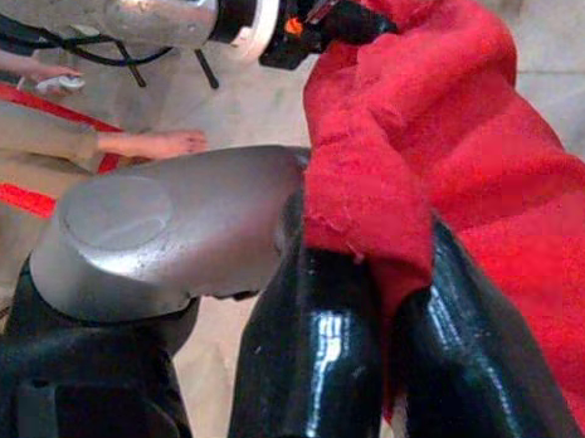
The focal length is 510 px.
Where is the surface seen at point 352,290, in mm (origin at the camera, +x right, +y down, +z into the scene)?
(7, 8, 58)

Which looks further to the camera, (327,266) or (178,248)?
(178,248)

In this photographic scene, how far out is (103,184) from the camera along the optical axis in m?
0.273

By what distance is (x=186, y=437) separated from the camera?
0.251 metres

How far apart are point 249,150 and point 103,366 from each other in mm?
139

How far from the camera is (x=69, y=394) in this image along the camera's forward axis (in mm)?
205

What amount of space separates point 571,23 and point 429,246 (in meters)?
1.026

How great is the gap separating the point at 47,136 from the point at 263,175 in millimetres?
1223

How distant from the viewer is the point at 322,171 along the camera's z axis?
7.0cm

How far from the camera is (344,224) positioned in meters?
0.062

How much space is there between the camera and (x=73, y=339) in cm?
23.4

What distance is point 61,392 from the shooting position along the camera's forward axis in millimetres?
202

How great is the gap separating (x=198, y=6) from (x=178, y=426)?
0.213m

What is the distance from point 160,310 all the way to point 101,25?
152mm

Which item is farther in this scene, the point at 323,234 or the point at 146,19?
the point at 146,19

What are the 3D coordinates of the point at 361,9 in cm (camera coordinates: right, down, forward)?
(4.4, -13.2, 31.4)

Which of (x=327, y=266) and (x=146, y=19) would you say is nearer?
(x=327, y=266)

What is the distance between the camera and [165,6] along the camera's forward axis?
0.264 meters

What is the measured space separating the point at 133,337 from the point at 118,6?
0.166m

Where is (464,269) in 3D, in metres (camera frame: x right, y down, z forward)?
(0.021, 0.006, 0.061)

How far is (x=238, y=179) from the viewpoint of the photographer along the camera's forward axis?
28.4 centimetres
